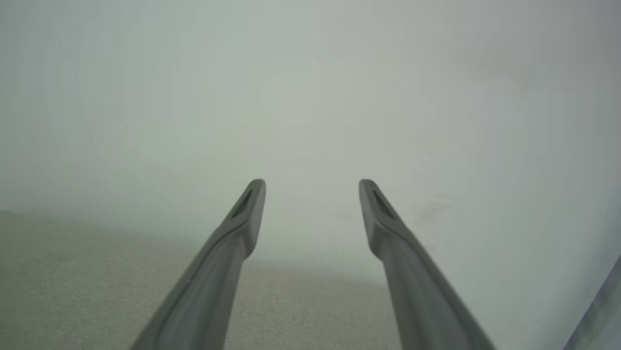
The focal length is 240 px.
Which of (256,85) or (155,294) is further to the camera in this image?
(256,85)

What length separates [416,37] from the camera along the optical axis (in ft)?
1.587

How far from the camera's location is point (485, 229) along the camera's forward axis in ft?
1.810

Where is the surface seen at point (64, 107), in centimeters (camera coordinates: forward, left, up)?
(57.5, 62.1, 16.3)

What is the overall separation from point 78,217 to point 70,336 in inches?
20.98

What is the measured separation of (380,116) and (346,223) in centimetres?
26.1

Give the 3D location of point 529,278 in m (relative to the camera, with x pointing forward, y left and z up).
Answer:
(0.569, -0.555, -0.268)

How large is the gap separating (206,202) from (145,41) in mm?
399

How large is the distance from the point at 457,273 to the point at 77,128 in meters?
1.030

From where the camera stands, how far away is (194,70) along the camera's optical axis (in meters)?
0.533

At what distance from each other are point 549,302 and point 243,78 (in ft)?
3.131

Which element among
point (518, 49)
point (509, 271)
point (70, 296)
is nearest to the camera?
point (70, 296)

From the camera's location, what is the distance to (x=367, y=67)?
1.651 ft

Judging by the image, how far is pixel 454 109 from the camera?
0.504 m

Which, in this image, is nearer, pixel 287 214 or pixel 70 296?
pixel 70 296

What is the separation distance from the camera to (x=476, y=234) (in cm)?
55.6

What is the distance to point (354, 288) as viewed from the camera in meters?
0.436

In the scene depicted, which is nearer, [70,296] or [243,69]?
[70,296]

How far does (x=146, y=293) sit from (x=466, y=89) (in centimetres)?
69.0

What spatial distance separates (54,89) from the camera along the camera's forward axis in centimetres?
56.8

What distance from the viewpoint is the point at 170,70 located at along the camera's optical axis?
0.537 metres

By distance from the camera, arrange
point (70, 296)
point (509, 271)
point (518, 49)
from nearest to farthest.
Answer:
1. point (70, 296)
2. point (518, 49)
3. point (509, 271)

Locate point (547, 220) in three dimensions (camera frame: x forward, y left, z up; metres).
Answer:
(0.534, -0.566, -0.116)
